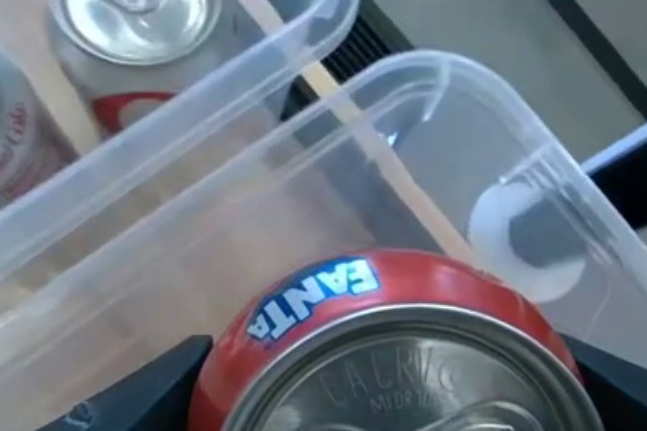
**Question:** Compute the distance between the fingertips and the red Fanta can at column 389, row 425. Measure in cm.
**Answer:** About 3.3 cm

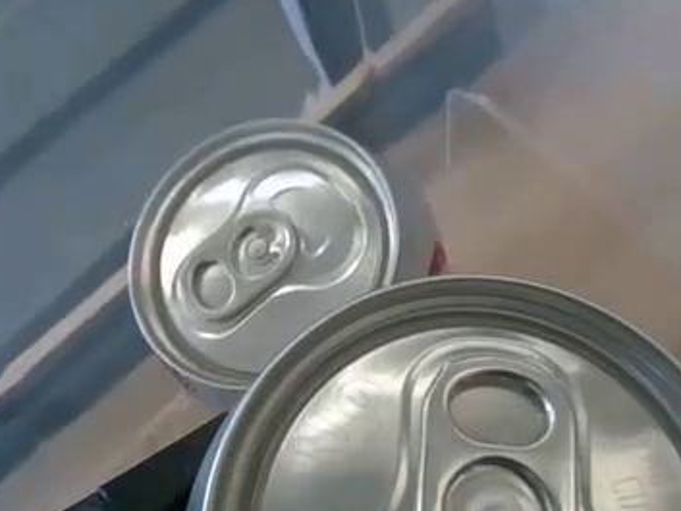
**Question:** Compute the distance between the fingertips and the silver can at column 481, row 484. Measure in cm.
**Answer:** About 3.6 cm

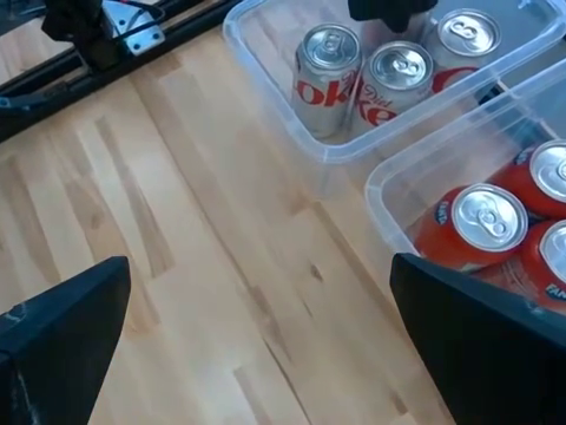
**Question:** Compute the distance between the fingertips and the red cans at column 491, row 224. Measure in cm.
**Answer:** About 25.8 cm

